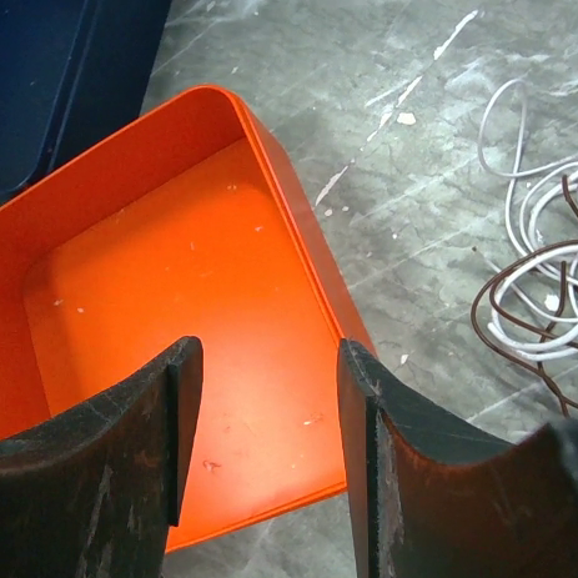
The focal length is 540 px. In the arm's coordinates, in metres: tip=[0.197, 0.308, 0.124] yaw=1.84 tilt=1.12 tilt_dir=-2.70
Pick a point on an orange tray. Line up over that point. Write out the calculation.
Orange tray: at (162, 275)
Where the gripper would land: (359, 373)
Error right in the picture ~ -0.107 m
Error up in the picture ~ 0.055 m
Picture right, in the arm's axes = (cos(yaw), sin(yaw)) = (cos(1.84), sin(1.84)) = (-0.266, 0.964)
Picture up, in the arm's axes = (-sin(yaw), cos(yaw)) = (-0.964, -0.266)
Move = error right * picture right + error up * picture up = -0.107 * (-0.266, 0.964) + 0.055 * (-0.964, -0.266) = (-0.025, -0.118) m
Goal = tip + move = (0.197, 0.308) + (-0.025, -0.118) = (0.172, 0.190) m
Distance to move = sqrt((-0.025)**2 + (-0.118)**2) = 0.121 m
Lined up to begin with (within 0.02 m)? 0.121 >= 0.02, so no
